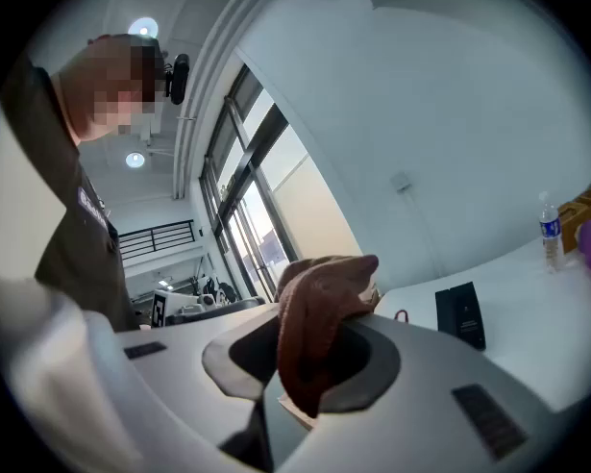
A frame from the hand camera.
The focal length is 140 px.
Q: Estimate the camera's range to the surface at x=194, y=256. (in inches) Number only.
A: 150.8
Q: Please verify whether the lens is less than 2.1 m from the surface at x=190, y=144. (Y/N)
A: N.
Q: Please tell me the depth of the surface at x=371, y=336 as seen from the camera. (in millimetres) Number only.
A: 61
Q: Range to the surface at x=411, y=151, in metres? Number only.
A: 0.504
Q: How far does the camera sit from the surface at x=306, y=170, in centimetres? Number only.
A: 132.6
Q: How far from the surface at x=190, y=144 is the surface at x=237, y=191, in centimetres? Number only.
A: 239.2
